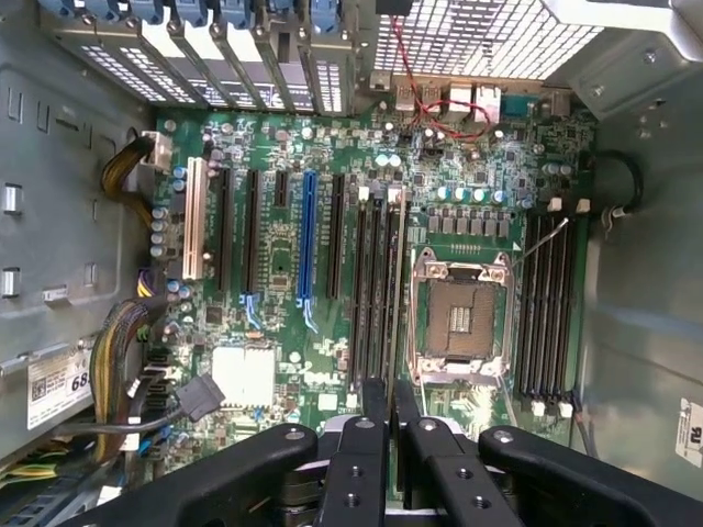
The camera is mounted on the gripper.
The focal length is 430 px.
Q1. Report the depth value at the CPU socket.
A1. Approx. 318 mm

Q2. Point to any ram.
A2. (393, 286)

